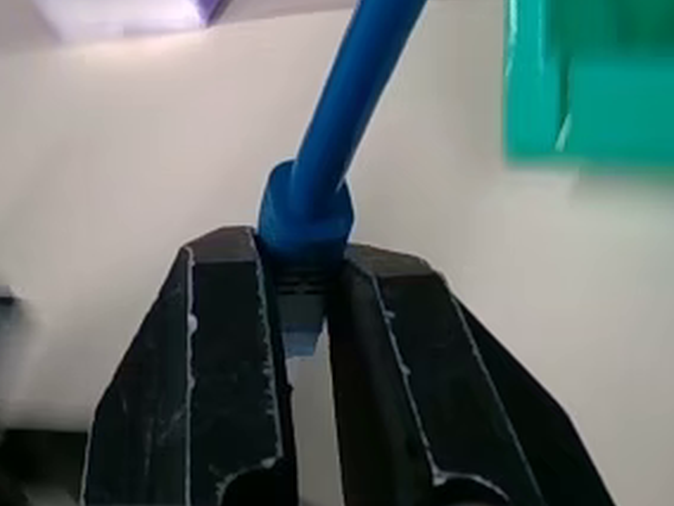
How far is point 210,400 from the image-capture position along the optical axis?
0.069 metres

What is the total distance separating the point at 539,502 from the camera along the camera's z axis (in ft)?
0.220

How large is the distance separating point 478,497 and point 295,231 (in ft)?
0.117

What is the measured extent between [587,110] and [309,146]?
146 millimetres

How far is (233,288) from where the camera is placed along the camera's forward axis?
0.083m

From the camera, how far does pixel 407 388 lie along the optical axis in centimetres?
7.3

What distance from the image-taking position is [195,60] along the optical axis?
37.4 cm

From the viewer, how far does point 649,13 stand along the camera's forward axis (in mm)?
257

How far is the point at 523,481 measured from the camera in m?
0.068

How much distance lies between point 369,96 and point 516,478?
3.4 cm

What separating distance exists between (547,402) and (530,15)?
16.3 centimetres

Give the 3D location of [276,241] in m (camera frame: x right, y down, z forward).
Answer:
(-0.006, -0.001, 0.095)

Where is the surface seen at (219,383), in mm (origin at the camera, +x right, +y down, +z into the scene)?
(-9, 10, 71)

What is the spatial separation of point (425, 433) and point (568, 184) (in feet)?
0.610

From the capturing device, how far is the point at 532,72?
0.224 meters

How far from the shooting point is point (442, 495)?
6.6 centimetres

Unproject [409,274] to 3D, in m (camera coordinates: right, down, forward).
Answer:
(0.007, 0.002, 0.089)
